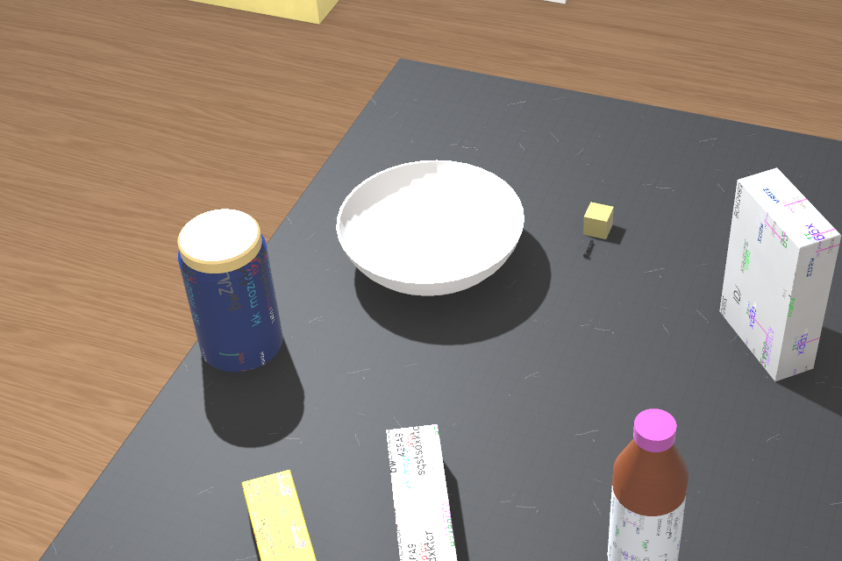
Compute the depth of the jar @ (230, 290) in camera coordinates. about 1.19 m
Is the separation between the surface at (635, 469) and the camera under 2 m? Reply YES or NO. YES
is the box @ (778, 273) more distant from the lens than the bowl @ (430, 226)
Reply YES or NO. NO
Please compute the straight-line distance between the jar @ (230, 290) and the box @ (778, 273). about 0.48 m
Estimate the camera's range to the block @ (598, 220). about 1.36 m
how far away is the surface at (228, 123) from the camera in this shot about 3.15 m
I want the one farther from the camera, the surface at (171, 244) or the surface at (239, 347). the surface at (171, 244)
Calculate the distance from the bowl @ (430, 226) to the surface at (239, 347). about 0.26 m
